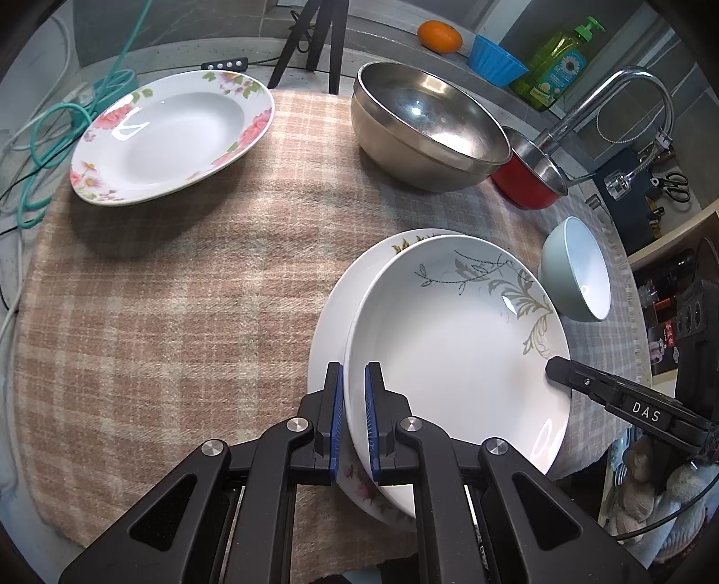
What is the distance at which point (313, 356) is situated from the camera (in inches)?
5.09

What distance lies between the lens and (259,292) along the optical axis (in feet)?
0.52

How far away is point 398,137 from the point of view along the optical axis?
16.1 centimetres

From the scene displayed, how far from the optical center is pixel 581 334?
258 mm

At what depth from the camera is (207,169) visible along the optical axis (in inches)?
5.70

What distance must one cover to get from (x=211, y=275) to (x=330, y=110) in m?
0.21

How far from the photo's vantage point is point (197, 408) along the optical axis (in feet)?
0.41

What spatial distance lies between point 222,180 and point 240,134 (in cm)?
4.0

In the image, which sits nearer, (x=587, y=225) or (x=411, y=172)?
(x=411, y=172)

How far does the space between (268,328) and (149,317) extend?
0.255ft

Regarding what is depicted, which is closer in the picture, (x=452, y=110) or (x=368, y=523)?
(x=368, y=523)

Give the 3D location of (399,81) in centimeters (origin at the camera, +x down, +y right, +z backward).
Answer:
(-20.3, 4.0, -20.9)

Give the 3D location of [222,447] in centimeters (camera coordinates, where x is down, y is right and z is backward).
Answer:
(4.5, -3.9, -6.4)

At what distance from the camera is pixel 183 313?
0.460 feet

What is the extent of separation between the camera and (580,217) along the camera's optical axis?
37.7 cm

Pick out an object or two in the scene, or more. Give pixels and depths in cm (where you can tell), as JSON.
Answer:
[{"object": "floral plate", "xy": [173, 137], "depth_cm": 17.4}, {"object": "faucet", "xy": [585, 109]}, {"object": "leaf-pattern plate", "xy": [455, 356], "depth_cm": 17.0}, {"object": "steel bowl", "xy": [428, 130]}]

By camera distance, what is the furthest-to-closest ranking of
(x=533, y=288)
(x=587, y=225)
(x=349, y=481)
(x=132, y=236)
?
1. (x=587, y=225)
2. (x=533, y=288)
3. (x=132, y=236)
4. (x=349, y=481)

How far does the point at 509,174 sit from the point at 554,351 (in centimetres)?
18.9
